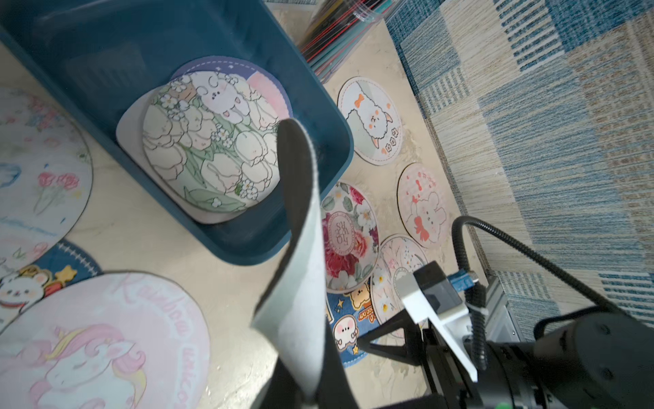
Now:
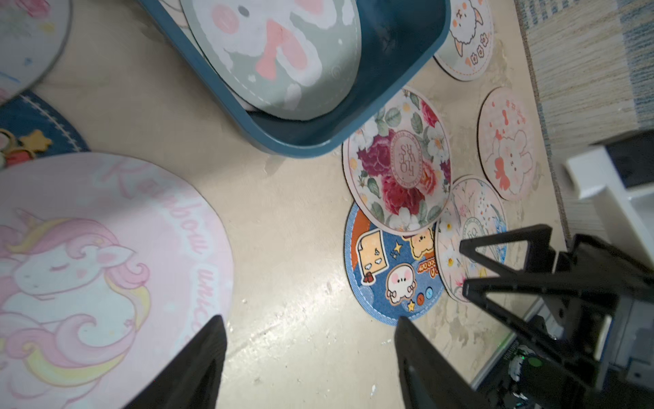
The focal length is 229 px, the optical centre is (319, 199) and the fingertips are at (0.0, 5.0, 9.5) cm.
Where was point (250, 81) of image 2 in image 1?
[217, 204]
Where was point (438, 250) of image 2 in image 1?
[374, 299]
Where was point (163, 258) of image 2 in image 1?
[156, 344]
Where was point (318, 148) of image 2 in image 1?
[269, 253]
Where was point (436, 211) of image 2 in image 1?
[368, 268]
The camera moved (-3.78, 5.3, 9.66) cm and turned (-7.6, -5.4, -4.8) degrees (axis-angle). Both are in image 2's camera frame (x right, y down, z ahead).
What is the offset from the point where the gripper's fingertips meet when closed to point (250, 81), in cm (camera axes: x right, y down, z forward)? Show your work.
Same point in image 1: (217, 204)
Lens distortion: small, but non-square pixels can throw off triangulation
Estimated depth ≈ 19.4 cm
Right of the camera ≈ -5.9 cm
Down from the camera ≈ -9.4 cm
From the fingertips = (right, down, depth) − fingertips = (-5.9, -9.4, 19.4) − (0.0, 5.0, 9.5) = (-5.9, -14.4, 9.9) cm
Between the fingers? no
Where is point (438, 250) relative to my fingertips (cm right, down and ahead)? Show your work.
Same point in image 1: (374, 299)
Lens distortion: small
Without the rotation = (374, 299) rotated by (7.6, 5.4, 4.8) degrees = (387, 272)
Shift in x = 387 − 438 = -51 px
Pixels from centre = 387 − 319 = 68 px
Depth = (focal length × move right − pixels from centre × move ahead) ÷ shift = (229 × (-3.78) − 68 × 9.66) ÷ (-51) = (-865.62 − 656.88) ÷ (-51) = -1522.5 ÷ (-51) = 29.9 cm
Right of the camera ≈ 15.6 cm
Down from the camera ≈ 6.2 cm
From the fingertips = (right, down, depth) − fingertips = (15.6, 6.2, 29.9) − (0.0, 5.0, 9.5) = (15.6, 1.2, 20.4) cm
Between the fingers? no
